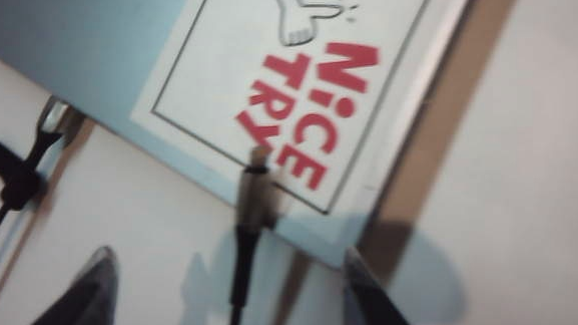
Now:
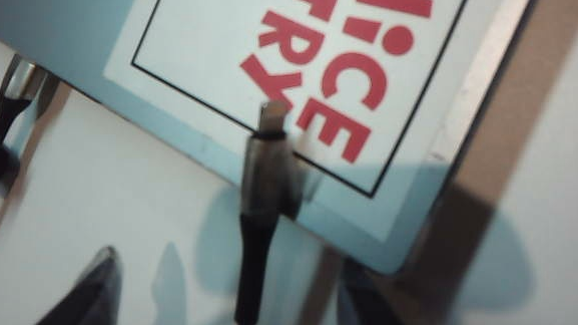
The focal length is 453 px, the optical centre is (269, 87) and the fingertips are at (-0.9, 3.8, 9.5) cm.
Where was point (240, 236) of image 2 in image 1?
[236, 241]
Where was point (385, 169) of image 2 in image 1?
[336, 195]
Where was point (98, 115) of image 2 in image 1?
[120, 149]
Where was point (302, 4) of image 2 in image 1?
[280, 77]
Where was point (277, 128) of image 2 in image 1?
[262, 165]
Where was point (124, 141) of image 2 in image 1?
[139, 170]
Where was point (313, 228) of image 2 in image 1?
[286, 236]
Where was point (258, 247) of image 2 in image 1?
[248, 248]
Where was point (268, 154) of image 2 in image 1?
[256, 184]
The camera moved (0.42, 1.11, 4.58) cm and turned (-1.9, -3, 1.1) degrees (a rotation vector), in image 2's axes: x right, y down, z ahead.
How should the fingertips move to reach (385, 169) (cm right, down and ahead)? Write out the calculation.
Same point in image 1: (336, 195)
Lens distortion: small
With the camera's turn undone = (336, 195) rotated by (1.9, 3, -1.1) degrees = (362, 179)
Shift in x = 362 - 385 = -23 px
Pixels from centre = 362 - 269 = 93 px
Depth = (focal length × move right - pixels from centre × move ahead) / shift = (453 × 0.42 - 93 × 4.58) / (-23) = (190.26 - 425.94) / (-23) = -235.68 / (-23) = 10.2 cm
Right of the camera = (x - centre x) × depth / focal length = (385 - 269) × 10.2 / 453 = 2.6 cm
Down from the camera = (y - centre y) × depth / focal length = (169 - 87) × 10.2 / 453 = 1.8 cm
From the fingertips = (right, down, depth) - fingertips = (2.6, 1.8, 10.2) - (-0.9, 3.8, 9.5) = (3.5, -2.0, 0.7) cm
Is that point where the fingertips would close? no
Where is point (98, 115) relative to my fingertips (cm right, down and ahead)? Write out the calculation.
Same point in image 1: (120, 149)
Lens distortion: small
With the camera's turn undone = (120, 149) rotated by (1.9, 3, -1.1) degrees = (147, 135)
Shift in x = 147 - 98 = 49 px
Pixels from centre = 147 - 269 = -122 px
Depth = (focal length × move right - pixels from centre × move ahead) / shift = (453 × 0.42 - (-122) × 4.58) / 49 = (190.26 - (-558.76)) / 49 = 749.02 / 49 = 15.3 cm
Right of the camera = (x - centre x) × depth / focal length = (98 - 269) × 15.3 / 453 = -5.8 cm
Down from the camera = (y - centre y) × depth / focal length = (115 - 87) × 15.3 / 453 = 0.9 cm
From the fingertips = (right, down, depth) - fingertips = (-5.8, 0.9, 15.3) - (-0.9, 3.8, 9.5) = (-4.9, -2.9, 5.8) cm
Is that point where the fingertips would close? no
